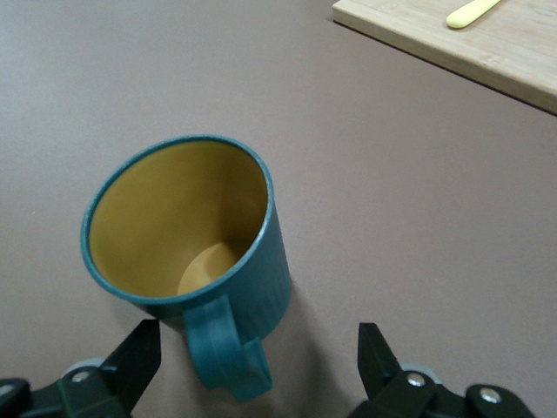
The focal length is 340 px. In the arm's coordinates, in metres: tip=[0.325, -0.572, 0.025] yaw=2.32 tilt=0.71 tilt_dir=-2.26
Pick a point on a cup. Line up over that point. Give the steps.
Cup: at (183, 239)
Where the gripper would land: (260, 340)
Offset right in the picture ≈ -0.052 m
Offset up in the picture ≈ 0.065 m
Picture right, in the arm's axes = (cos(yaw), sin(yaw)) = (cos(2.32), sin(2.32)) = (-0.681, 0.732)
Picture up, in the arm's axes = (-sin(yaw), cos(yaw)) = (-0.732, -0.681)
Move = offset right · picture right + offset up · picture up = -0.052 · (-0.681, 0.732) + 0.065 · (-0.732, -0.681) = (-0.012, -0.082) m
Goal = tip + move = (0.325, -0.572) + (-0.012, -0.082) = (0.313, -0.654) m
Distance to move = √((-0.012)² + (-0.082)²) = 0.083 m
Lined up before moving (within 0.02 m)? 0.083 ≥ 0.02, so no
